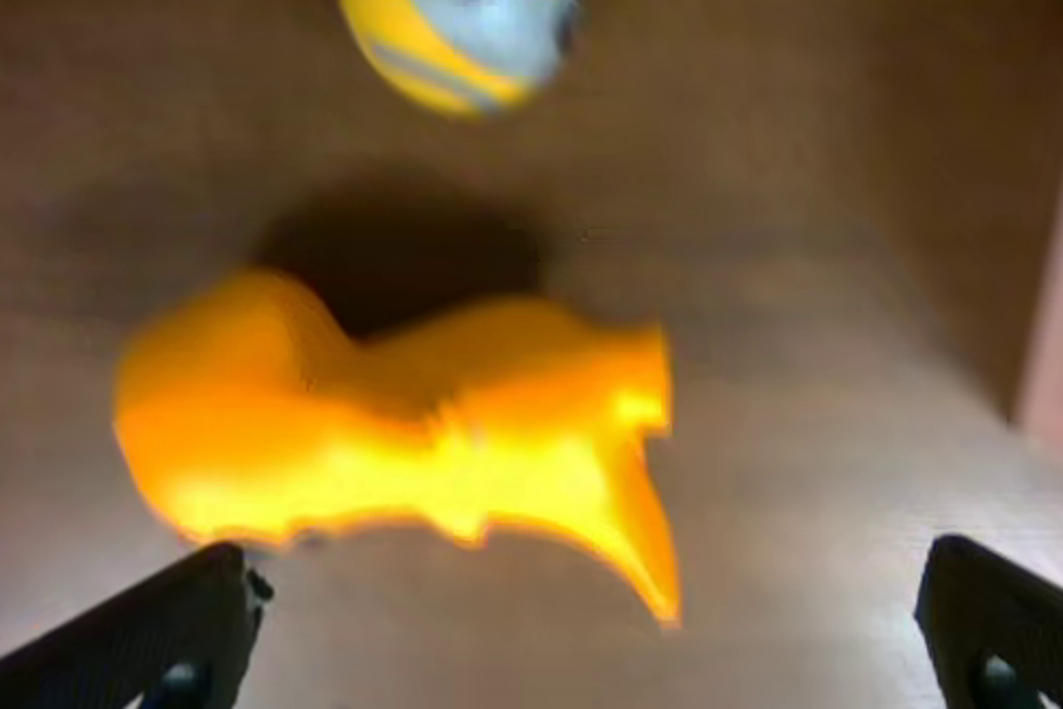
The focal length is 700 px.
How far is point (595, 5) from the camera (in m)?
0.207
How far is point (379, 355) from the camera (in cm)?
17.7
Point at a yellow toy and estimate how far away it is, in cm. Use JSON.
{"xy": [459, 3], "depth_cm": 15.2}
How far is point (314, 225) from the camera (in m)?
0.214
